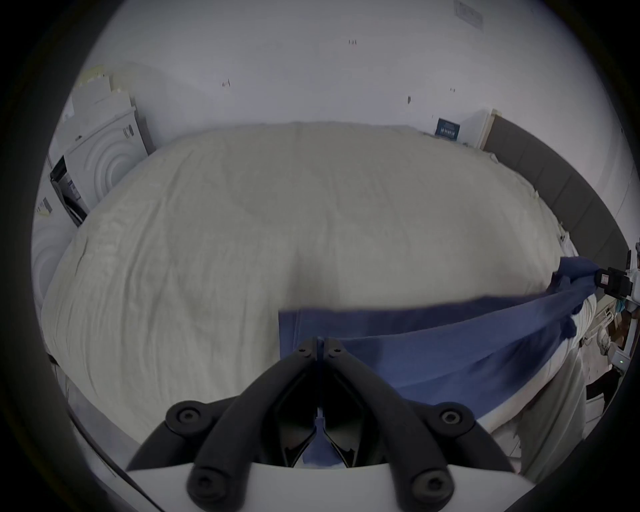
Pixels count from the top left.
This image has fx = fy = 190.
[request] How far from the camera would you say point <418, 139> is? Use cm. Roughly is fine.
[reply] ~67 centimetres
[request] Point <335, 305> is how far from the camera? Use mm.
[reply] ~216 millimetres
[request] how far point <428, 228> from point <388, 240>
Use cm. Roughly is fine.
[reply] ~10 centimetres
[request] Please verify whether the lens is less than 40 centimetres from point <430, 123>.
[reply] No
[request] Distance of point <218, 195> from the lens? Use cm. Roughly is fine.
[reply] ~34 centimetres
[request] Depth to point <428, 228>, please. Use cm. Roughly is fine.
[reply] ~30 centimetres
